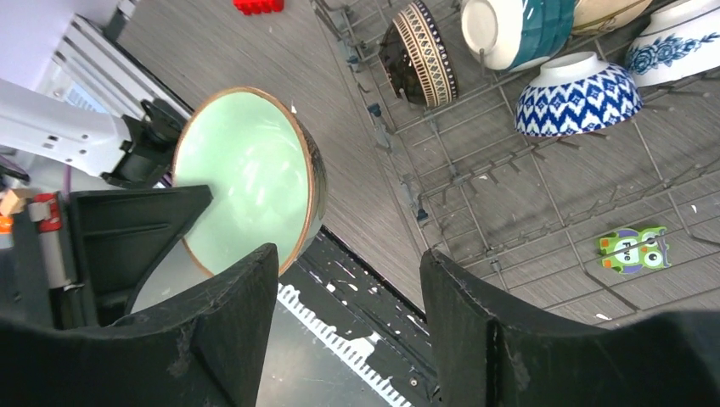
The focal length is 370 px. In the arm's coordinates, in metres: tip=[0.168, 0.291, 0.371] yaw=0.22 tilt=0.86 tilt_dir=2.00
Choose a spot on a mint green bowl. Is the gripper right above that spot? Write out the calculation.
Mint green bowl: pixel (246, 153)
Spot straight below the gripper: (415, 211)
Error right in the image ≈ -0.096 m
Error up in the image ≈ 0.052 m
Image right, in the arm's axes = (cos(yaw), sin(yaw)) = (cos(0.22), sin(0.22)) = (0.976, 0.218)
Image up, in the arm's axes = (-sin(yaw), cos(yaw)) = (-0.218, 0.976)
Move = error right × image right + error up × image up = -0.096 × (0.976, 0.218) + 0.052 × (-0.218, 0.976) = (-0.105, 0.030) m
Goal = tip + move = (0.168, 0.291) + (-0.105, 0.030) = (0.063, 0.321) m
Length of the move = √((-0.105)² + 0.030²) = 0.109 m
Lined up (within 0.02 m)? 0.109 ≥ 0.02, so no
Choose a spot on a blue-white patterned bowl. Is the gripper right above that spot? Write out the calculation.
Blue-white patterned bowl: pixel (581, 97)
Spot straight below the gripper: (415, 211)
Error right in the image ≈ 0.159 m
Error up in the image ≈ 0.111 m
Image right, in the arm's axes = (cos(yaw), sin(yaw)) = (cos(0.22), sin(0.22)) = (0.976, 0.218)
Image up, in the arm's axes = (-sin(yaw), cos(yaw)) = (-0.218, 0.976)
Move = error right × image right + error up × image up = 0.159 × (0.976, 0.218) + 0.111 × (-0.218, 0.976) = (0.131, 0.143) m
Goal = tip + move = (0.168, 0.291) + (0.131, 0.143) = (0.299, 0.434) m
Length of the move = √(0.131² + 0.143²) = 0.194 m
Lined up (within 0.02 m)? 0.194 ≥ 0.02, so no
